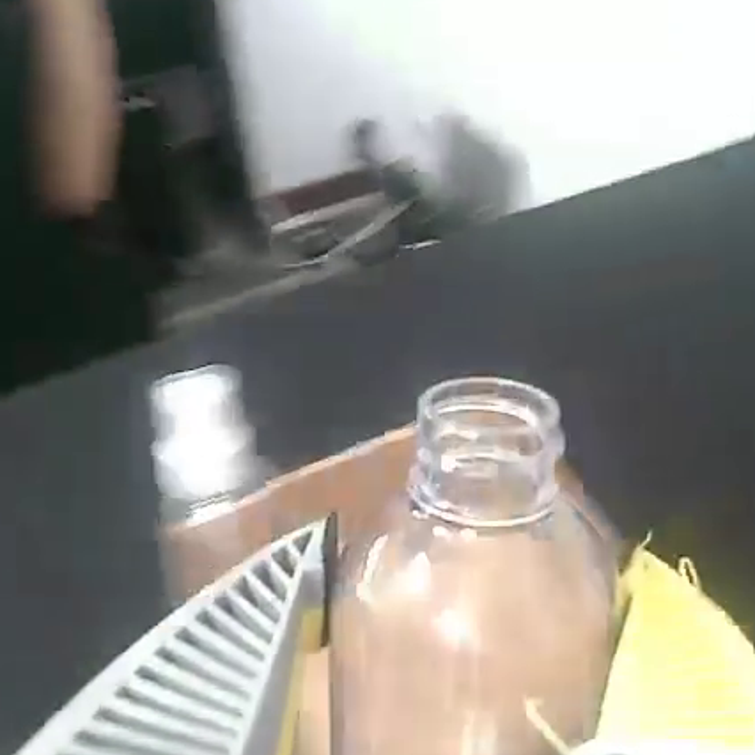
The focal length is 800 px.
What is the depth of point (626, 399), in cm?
44.7
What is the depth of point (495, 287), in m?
0.526
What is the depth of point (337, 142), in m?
1.657
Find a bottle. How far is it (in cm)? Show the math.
Pixel: (474, 619)
Endpoints: (335, 600), (612, 600)
Apparent size = 612 - 335 = 277 px
True size ≈ 3.8 cm
Depth = focal length * true size / apparent size = 800 * 3.8 / 277 = 11.0 cm
